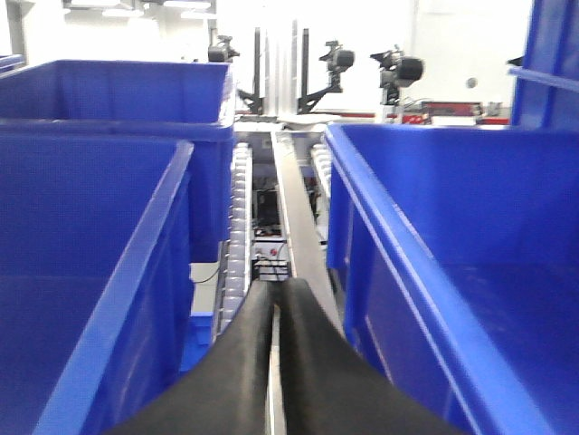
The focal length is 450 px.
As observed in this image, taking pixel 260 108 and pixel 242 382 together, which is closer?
pixel 242 382

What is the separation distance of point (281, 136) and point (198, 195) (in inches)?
19.54

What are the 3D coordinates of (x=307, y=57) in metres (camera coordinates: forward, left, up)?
(2.153, -0.140, 0.671)

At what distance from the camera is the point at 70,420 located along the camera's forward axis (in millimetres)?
145

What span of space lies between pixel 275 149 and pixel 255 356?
0.794 metres

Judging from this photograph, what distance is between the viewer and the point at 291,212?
627mm

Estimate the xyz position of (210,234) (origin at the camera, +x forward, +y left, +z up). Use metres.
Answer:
(0.506, 0.077, -0.042)

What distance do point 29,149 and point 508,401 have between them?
419 mm

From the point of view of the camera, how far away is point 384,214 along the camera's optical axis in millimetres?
272

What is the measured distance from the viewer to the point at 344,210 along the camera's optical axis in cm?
45.9

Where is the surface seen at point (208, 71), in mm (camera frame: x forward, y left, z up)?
(845, 131, 238)

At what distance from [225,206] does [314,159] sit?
17.17 inches

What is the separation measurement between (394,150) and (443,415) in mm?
304

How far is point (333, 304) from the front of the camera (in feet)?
1.421

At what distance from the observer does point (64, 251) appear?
1.497 feet

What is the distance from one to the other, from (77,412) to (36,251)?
35.6 centimetres

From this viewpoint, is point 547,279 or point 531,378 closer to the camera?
point 531,378

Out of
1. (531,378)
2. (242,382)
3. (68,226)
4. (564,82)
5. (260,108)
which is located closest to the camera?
(242,382)

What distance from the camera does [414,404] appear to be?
0.224 feet

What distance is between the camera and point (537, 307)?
458mm

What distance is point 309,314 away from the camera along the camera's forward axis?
0.326 ft

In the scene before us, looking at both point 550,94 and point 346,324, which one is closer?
point 346,324

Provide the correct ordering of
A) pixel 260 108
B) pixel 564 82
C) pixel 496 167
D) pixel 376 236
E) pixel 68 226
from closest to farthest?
pixel 376 236, pixel 68 226, pixel 496 167, pixel 564 82, pixel 260 108
